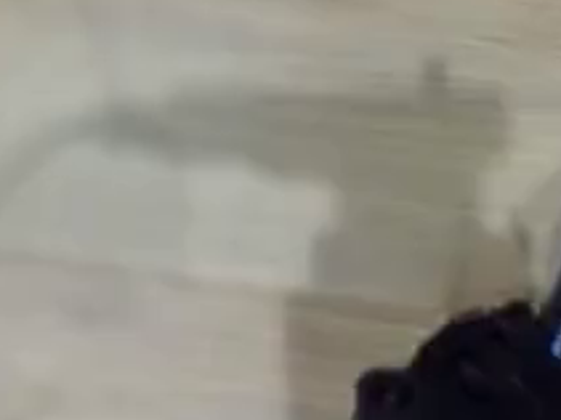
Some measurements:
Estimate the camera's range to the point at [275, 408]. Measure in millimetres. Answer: 417
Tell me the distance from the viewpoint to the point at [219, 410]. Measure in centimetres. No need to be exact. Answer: 42
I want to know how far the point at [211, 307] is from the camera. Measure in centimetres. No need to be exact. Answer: 42
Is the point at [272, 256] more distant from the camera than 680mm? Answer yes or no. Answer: No
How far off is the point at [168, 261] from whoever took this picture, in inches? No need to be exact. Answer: 16
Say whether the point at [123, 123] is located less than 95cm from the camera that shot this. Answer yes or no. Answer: Yes
